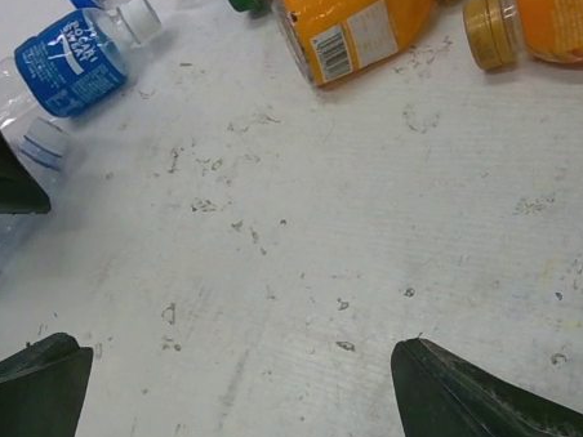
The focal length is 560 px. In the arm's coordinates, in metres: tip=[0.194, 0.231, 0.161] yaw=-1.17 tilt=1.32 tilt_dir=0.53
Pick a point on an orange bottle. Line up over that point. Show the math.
Orange bottle: pixel (570, 16)
Going straight down, the gripper lands at: (388, 430)
Gap right in the picture ≈ 0.121 m
Gap up in the picture ≈ 0.186 m
Picture right, in the arm's axes = (cos(yaw), sin(yaw)) = (cos(-1.17), sin(-1.17)) = (0.390, -0.921)
Picture up, in the arm's axes = (-sin(yaw), cos(yaw)) = (0.921, 0.390)
Move = gap right * picture right + gap up * picture up = 0.121 * (0.390, -0.921) + 0.186 * (0.921, 0.390) = (0.218, -0.039) m
Target = tip + move = (0.194, 0.231) + (0.218, -0.039) = (0.412, 0.192) m
Length of the move = sqrt(0.218^2 + (-0.039)^2) = 0.221 m
Lined up already (within 0.02 m)? 0.221 >= 0.02, so no
